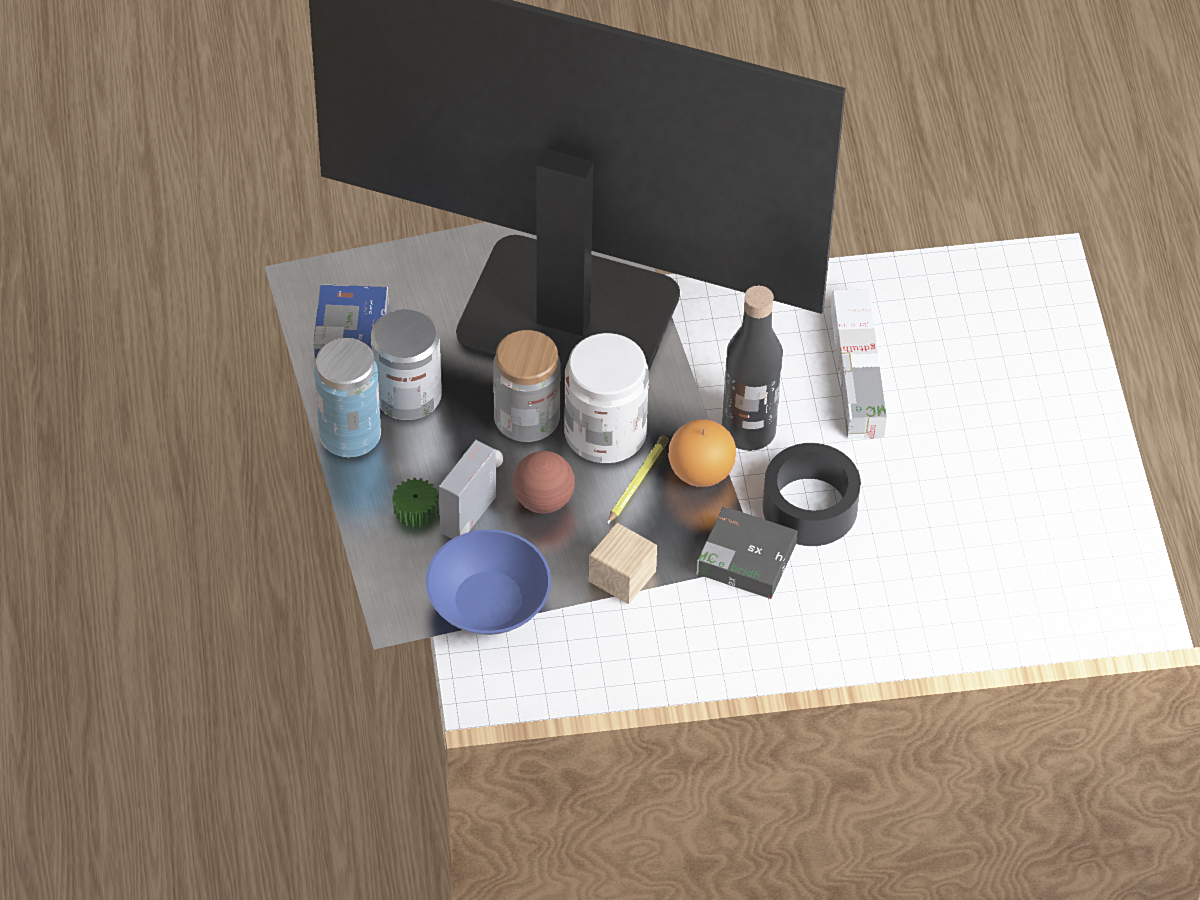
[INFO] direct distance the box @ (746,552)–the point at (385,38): 0.66 meters
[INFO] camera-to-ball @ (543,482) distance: 4.04 meters
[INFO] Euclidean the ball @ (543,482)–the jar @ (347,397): 0.23 meters
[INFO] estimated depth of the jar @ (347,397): 4.03 meters
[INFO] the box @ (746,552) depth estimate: 4.03 meters
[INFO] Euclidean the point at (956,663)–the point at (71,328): 1.80 meters
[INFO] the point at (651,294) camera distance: 4.25 meters
